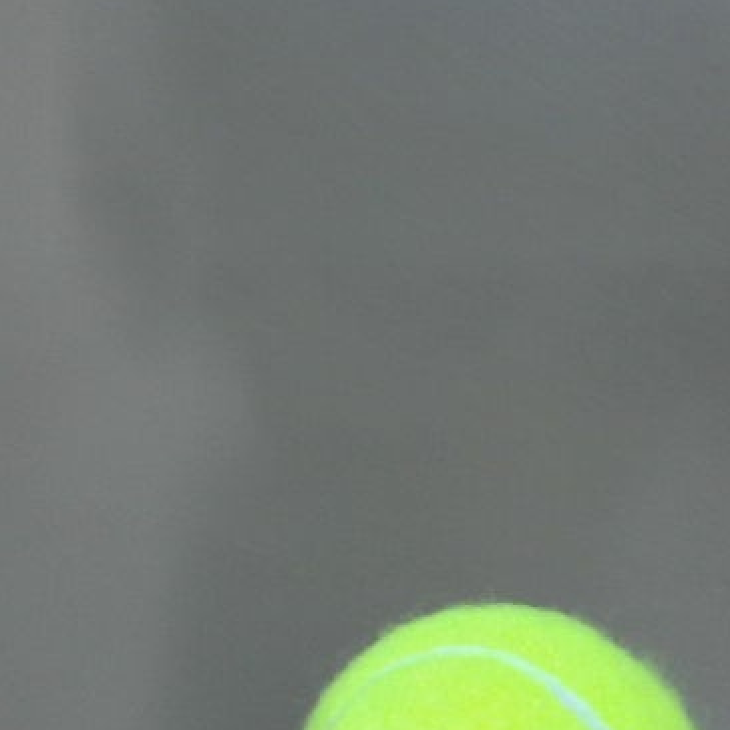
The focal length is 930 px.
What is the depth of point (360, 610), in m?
0.28
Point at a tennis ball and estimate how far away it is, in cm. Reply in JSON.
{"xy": [477, 692], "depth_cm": 13.6}
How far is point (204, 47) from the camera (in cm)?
26.8
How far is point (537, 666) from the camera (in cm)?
13.8
